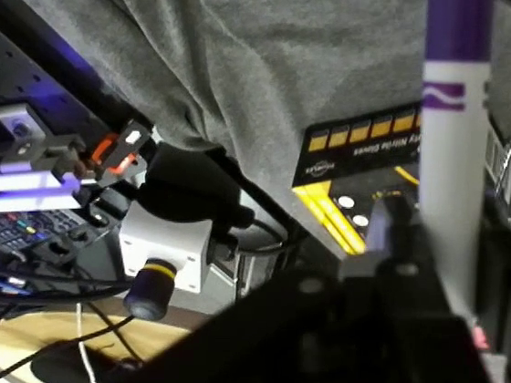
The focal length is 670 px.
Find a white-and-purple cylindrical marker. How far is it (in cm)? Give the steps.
Location: (444, 219)
Edges: (423, 75), (487, 78)
Span in the image = sqrt((487 - 423)^2 + (78 - 75)^2) = 64 px
True span: about 1.4 cm
Depth = focal length * true span / span in the image = 670 * 1.4 / 64 = 14.7 cm
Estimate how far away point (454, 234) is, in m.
0.150
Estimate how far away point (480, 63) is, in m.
0.150
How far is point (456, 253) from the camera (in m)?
0.150
